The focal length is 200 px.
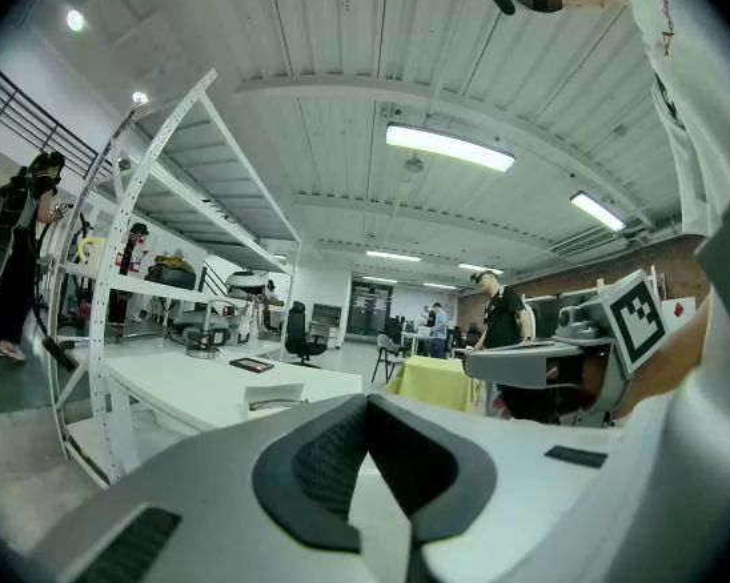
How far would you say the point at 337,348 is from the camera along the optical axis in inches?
180.34

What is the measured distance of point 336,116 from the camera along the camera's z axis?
5.247 feet

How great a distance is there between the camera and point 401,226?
375.7 centimetres

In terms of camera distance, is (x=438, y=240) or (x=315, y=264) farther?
(x=315, y=264)

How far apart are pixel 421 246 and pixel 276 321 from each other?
13.057 ft

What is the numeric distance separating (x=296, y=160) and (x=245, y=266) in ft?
4.978

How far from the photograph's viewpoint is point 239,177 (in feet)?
3.696

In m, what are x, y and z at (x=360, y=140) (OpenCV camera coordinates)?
(-0.046, -1.653, 1.890)

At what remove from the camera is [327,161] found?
7.463 feet

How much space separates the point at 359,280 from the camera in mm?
4805

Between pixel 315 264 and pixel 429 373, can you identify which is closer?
pixel 429 373

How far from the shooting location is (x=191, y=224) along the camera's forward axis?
98.6cm

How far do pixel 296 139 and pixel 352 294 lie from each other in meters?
3.409

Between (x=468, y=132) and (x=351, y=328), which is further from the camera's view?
(x=351, y=328)

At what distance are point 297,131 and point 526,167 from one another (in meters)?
2.633

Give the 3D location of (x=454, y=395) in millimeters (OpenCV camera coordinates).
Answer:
(842, 978, 1669)

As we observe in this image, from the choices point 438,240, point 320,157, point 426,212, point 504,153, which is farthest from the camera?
point 438,240

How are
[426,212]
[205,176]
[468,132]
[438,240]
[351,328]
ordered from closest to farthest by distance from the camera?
1. [205,176]
2. [468,132]
3. [426,212]
4. [438,240]
5. [351,328]

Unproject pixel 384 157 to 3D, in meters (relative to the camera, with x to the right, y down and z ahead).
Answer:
(0.232, -1.584, 2.114)

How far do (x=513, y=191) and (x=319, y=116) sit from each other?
256.7 centimetres

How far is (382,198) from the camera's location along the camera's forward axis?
2962 mm

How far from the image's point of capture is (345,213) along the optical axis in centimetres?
352.7

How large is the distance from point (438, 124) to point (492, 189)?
130.6cm
